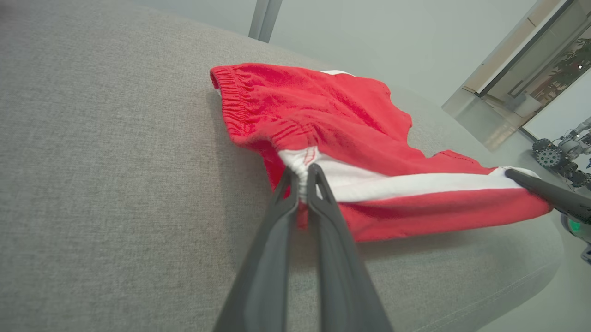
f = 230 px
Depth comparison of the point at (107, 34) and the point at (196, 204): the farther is the point at (107, 34).
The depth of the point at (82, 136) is 15 cm.
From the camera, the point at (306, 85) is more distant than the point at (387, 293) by 10 cm.
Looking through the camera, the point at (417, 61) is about 94 cm away.
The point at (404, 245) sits 21 cm from the camera.
